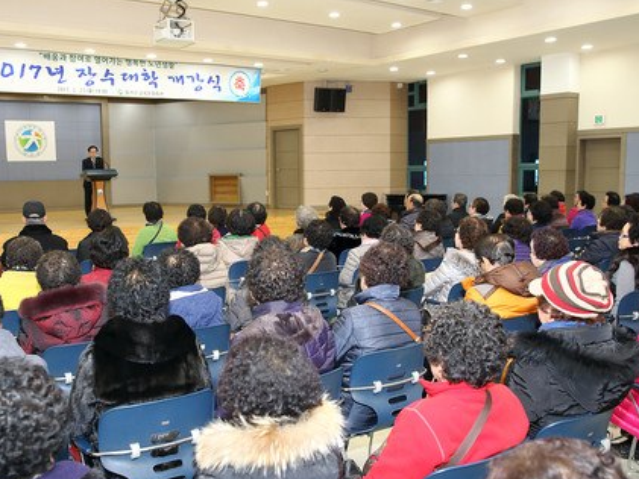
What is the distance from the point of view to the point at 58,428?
1.24 m

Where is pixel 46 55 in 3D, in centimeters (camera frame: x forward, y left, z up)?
(889, 403, 272)

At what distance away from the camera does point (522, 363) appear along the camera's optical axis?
7.58 feet

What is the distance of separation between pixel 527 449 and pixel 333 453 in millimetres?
665

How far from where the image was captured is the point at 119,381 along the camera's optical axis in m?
2.29

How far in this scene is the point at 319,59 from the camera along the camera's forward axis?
38.4ft

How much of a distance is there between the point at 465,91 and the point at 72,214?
9.30 m

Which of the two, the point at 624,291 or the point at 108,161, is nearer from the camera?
the point at 624,291

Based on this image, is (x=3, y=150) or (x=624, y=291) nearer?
(x=624, y=291)

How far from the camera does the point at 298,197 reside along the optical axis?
49.8 ft

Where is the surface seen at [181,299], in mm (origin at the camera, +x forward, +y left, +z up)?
(3284, 752, -327)

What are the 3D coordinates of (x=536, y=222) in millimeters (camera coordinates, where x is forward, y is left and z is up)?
(7298, -2521, 199)

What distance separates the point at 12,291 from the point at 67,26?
254 inches

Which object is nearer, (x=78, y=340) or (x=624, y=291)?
(x=78, y=340)

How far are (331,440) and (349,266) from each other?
3.42m

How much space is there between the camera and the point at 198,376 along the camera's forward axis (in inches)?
96.6

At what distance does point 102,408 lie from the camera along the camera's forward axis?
231 centimetres

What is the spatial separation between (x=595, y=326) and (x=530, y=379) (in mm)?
374

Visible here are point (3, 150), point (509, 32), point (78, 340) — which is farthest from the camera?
point (3, 150)

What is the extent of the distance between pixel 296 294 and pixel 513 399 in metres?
1.15

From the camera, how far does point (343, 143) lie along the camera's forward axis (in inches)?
595

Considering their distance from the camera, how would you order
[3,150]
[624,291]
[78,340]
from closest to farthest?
[78,340], [624,291], [3,150]

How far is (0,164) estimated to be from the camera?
46.6 feet
